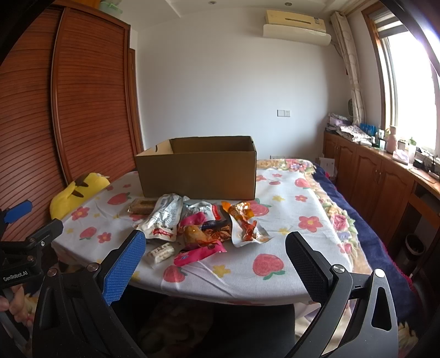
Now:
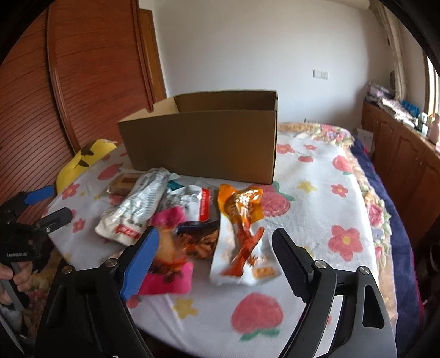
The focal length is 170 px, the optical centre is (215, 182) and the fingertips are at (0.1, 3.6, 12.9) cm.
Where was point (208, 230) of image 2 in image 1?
[222, 224]
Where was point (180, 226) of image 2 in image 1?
[203, 224]
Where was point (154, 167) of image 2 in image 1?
[166, 193]
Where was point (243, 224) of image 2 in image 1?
[243, 218]
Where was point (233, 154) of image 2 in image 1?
[228, 181]
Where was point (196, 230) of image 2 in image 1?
[215, 225]
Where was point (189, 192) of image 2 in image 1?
[203, 205]
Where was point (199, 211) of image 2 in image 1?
[213, 215]
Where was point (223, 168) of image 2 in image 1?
[220, 191]
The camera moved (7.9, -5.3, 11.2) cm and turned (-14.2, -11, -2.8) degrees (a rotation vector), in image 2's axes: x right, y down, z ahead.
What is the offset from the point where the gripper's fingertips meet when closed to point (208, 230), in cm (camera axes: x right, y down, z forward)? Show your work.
In image 1: (222, 224)
Lens distortion: small
With the camera's turn undone = (222, 224) rotated by (14.2, 11, 2.8) degrees = (254, 183)
Parallax in y = 183 - 230 = -47 px
Pixels from centre = 183 - 182 = 1 px
Depth = (focal length × move down - pixels from centre × move ahead) / parallax = (170 × (-5.3) - 1 × 11.2) / (-47) = (-901 - 11.2) / (-47) = -912.2 / (-47) = 19.4 cm
Right of the camera ≈ -0.9 cm
Down from the camera ≈ 5.6 cm
Offset = (right, down, depth) - fingertips = (-0.9, 5.6, 19.4) - (0.1, 3.6, 12.9) = (-1.0, 2.0, 6.5) cm
Between the fingers? no
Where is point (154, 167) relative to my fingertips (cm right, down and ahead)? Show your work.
In image 1: (166, 193)
Lens distortion: small
With the camera's turn undone = (166, 193) rotated by (14.2, 11, 2.8) degrees = (200, 149)
Parallax in x = 200 - 154 = 46 px
Pixels from centre = 200 - 215 = -15 px
Depth = (focal length × move right - pixels from centre × move ahead) / parallax = (170 × 7.9 - (-15) × 11.2) / 46 = (1343 - (-168)) / 46 = 1511 / 46 = 32.8 cm
Right of the camera ≈ -12.4 cm
Down from the camera ≈ -3.1 cm
Offset = (right, down, depth) - fingertips = (-12.4, -3.1, 32.8) - (0.1, 3.6, 12.9) = (-12.5, -6.7, 19.9) cm
Between the fingers? no
